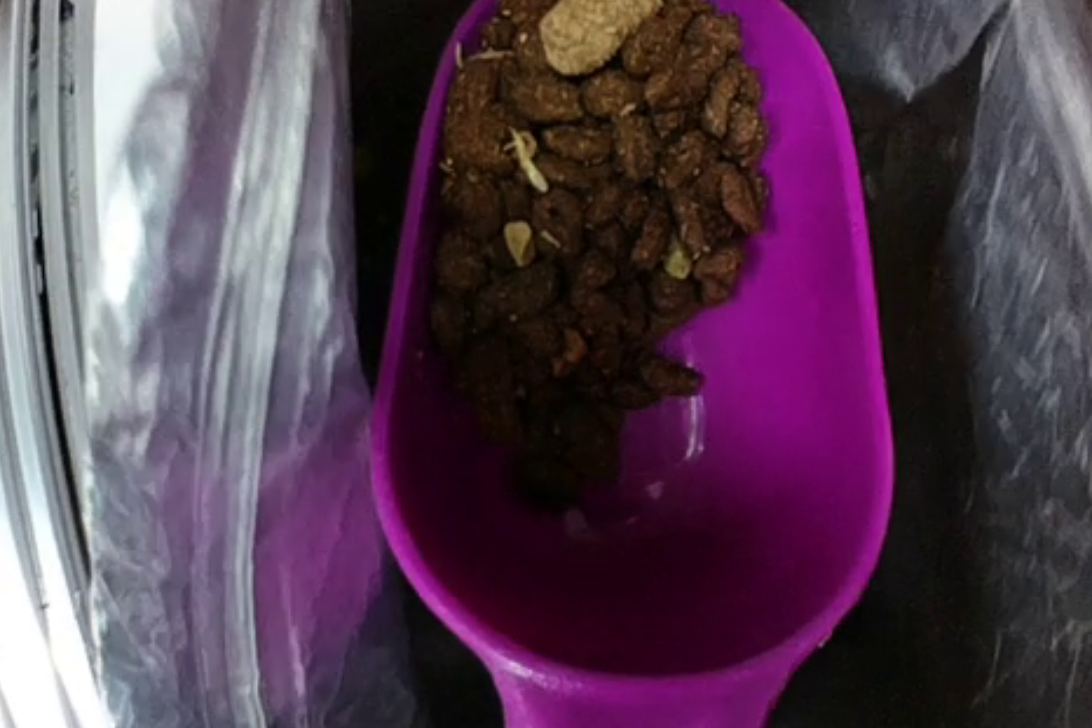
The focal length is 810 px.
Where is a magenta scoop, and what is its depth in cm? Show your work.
Position in the image: (640, 623)
Endpoints: (391, 543), (892, 486)
Size in pixels = √((892 − 391)² + (543 − 486)²) = 504 px
Real size ≈ 5.3 cm
Depth = focal length × real size ÷ size in pixels = 810 × 5.3 ÷ 504 = 8.5 cm
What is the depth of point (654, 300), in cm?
10.8
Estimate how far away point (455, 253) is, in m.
0.100
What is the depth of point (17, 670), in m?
0.267
